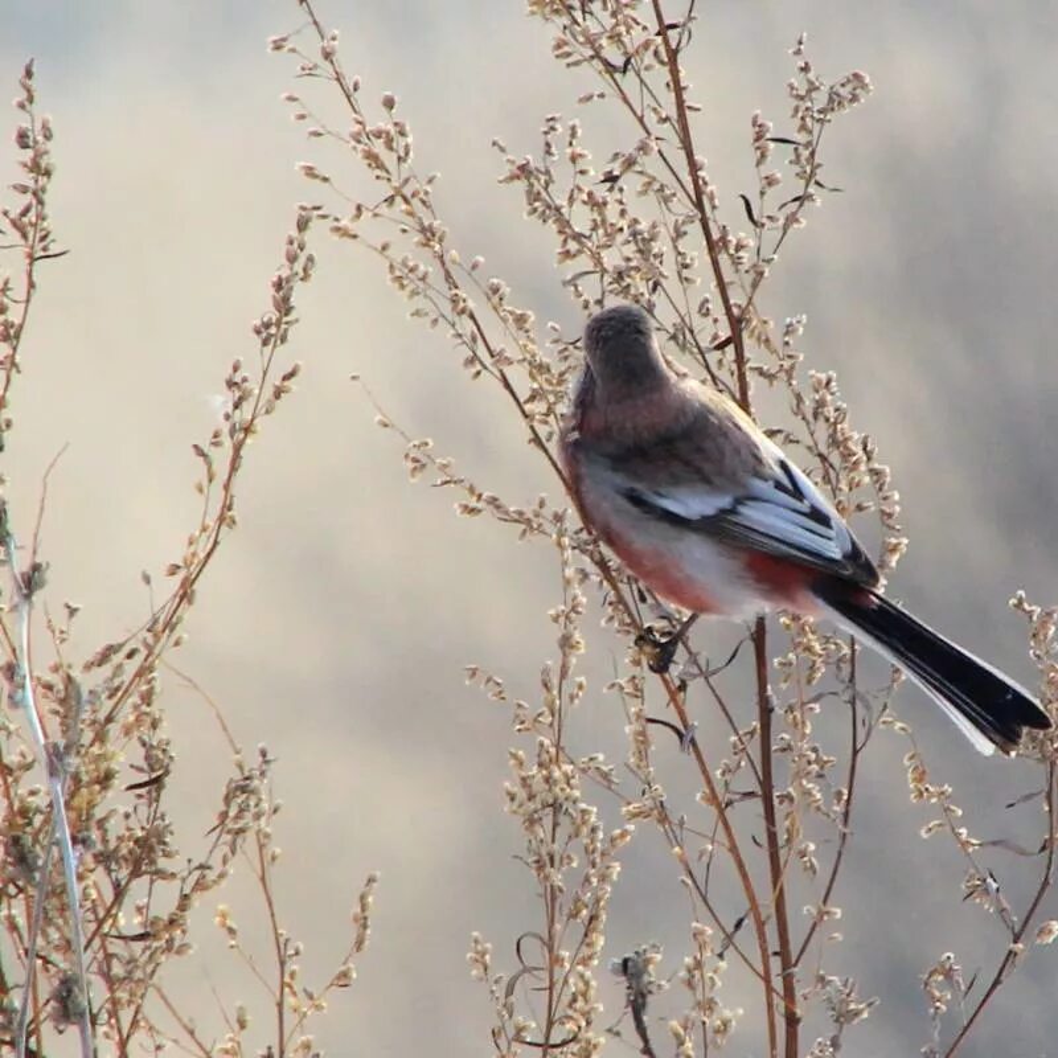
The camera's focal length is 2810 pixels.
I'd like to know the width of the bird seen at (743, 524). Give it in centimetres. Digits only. 5.5
